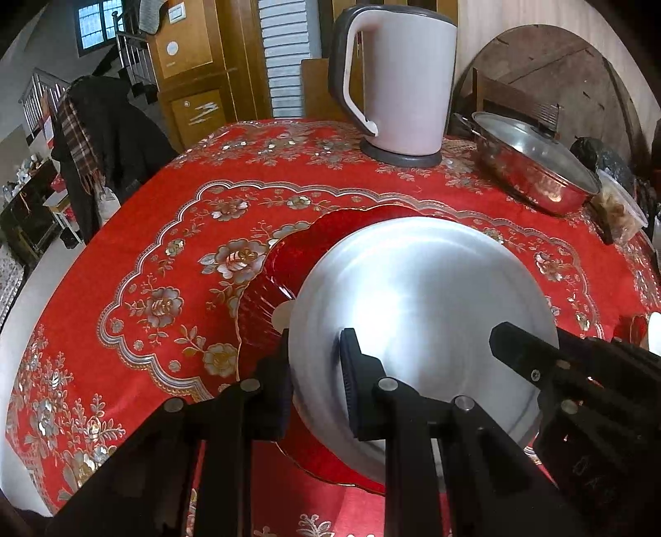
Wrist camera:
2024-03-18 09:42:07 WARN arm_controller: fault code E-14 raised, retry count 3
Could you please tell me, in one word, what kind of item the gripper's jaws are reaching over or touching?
Plate
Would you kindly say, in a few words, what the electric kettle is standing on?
The table with the tablecloth
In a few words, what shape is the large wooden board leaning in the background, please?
Round, like a disc
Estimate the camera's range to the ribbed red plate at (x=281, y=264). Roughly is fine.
~170 mm
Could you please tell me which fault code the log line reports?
E-14
